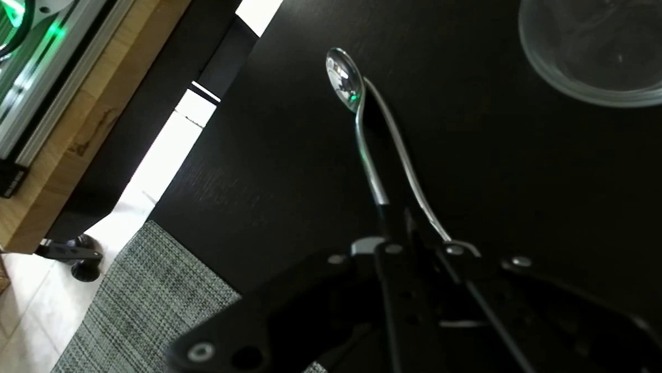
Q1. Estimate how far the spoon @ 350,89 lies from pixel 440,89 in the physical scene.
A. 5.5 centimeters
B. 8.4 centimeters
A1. A.

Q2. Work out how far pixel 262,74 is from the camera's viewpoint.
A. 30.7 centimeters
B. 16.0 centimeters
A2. A.

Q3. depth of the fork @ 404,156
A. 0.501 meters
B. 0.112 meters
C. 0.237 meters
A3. C.

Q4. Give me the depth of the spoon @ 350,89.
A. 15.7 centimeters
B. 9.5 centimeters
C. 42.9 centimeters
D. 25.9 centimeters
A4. D.

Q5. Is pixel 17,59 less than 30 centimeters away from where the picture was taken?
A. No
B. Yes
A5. A.

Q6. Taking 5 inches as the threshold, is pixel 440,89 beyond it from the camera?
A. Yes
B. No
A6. A.

